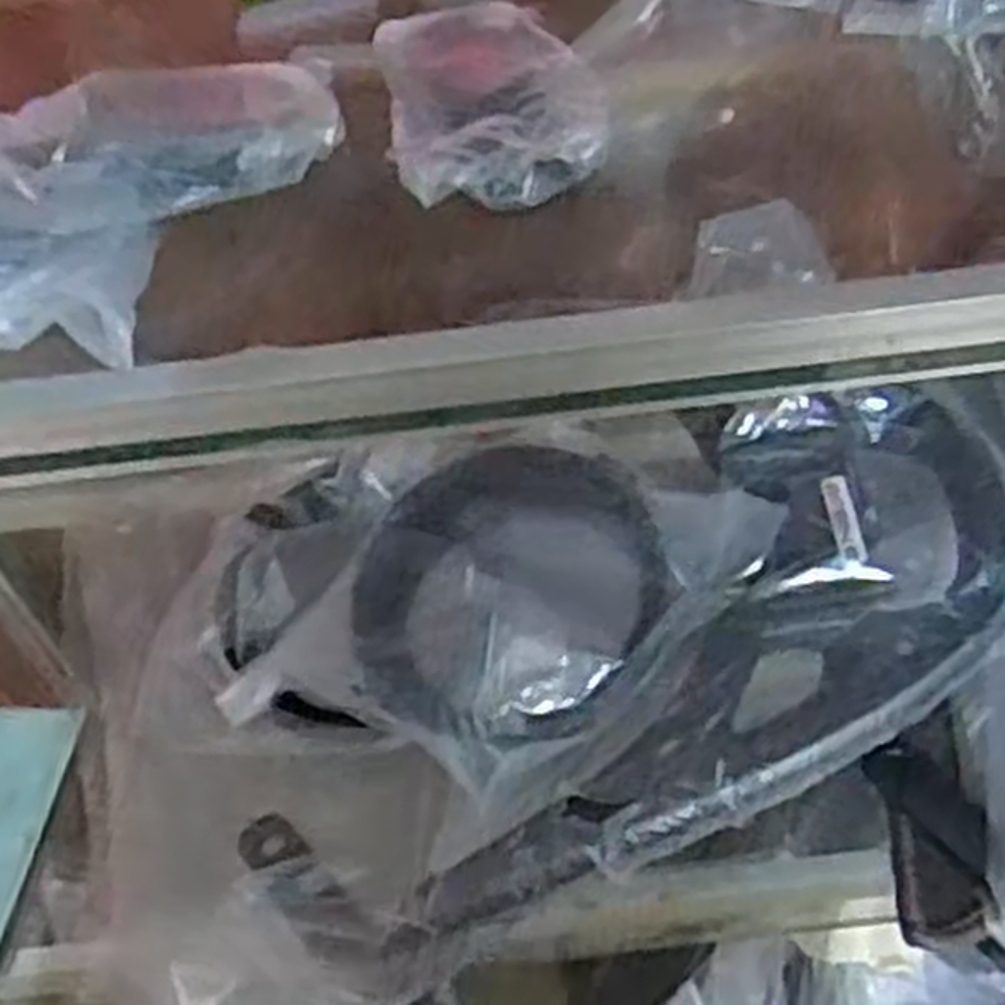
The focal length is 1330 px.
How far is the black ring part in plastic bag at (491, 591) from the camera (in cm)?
65.6
